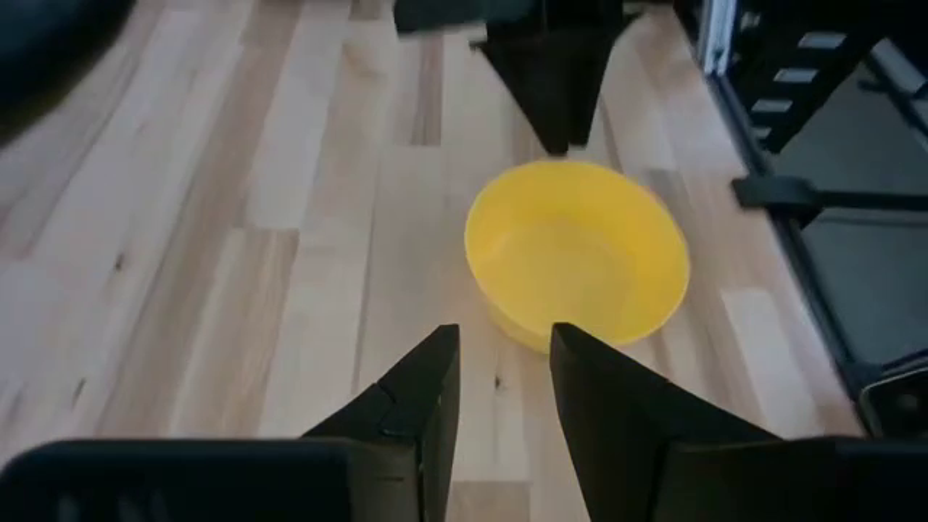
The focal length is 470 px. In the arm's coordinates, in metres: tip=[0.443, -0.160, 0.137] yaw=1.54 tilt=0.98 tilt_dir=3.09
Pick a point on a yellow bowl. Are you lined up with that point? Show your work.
Yellow bowl: pixel (577, 260)
Spot straight below the gripper: (482, 481)
Offset right in the picture ≈ 0.062 m
Offset up in the picture ≈ 0.127 m
Picture right, in the arm's axes = (cos(yaw), sin(yaw)) = (cos(1.54), sin(1.54)) = (0.031, 1.000)
Picture up, in the arm's axes = (-sin(yaw), cos(yaw)) = (-1.000, 0.031)
Move = offset right * picture right + offset up * picture up = 0.062 * (0.031, 1.000) + 0.127 * (-1.000, 0.031) = (-0.125, 0.066) m
Target = tip + move = (0.443, -0.160) + (-0.125, 0.066) = (0.318, -0.094) m
Distance to move = sqrt((-0.125)^2 + 0.066^2) = 0.141 m
Lined up (within 0.02 m)? 0.141 >= 0.02, so no
